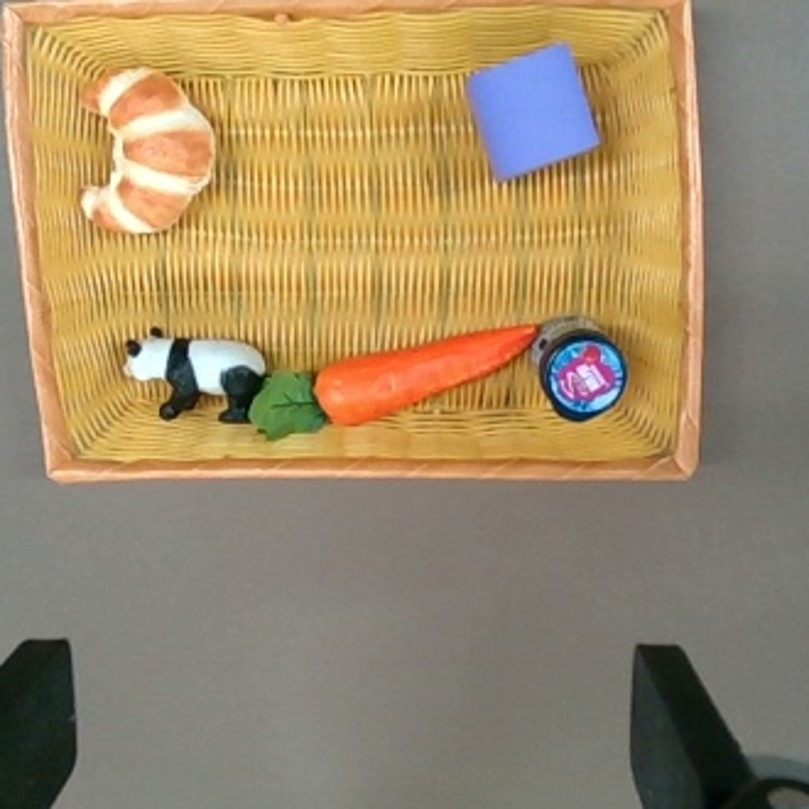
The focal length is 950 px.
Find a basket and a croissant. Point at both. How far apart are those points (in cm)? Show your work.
Basket: pixel (351, 226), depth ~ 61.1 cm
Croissant: pixel (163, 158), depth ~ 56.2 cm
Offset in the image plane ~ 11.4 cm
Depth offset = 61.1 - 56.2 = 4.9 cm
Distance = sqrt(offset in the image plane**2 + depth offset**2) = sqrt(11.4**2 + 4.9**2) = 12.4 cm
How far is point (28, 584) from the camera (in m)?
0.652
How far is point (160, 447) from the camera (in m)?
0.592
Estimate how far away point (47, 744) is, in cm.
14.2
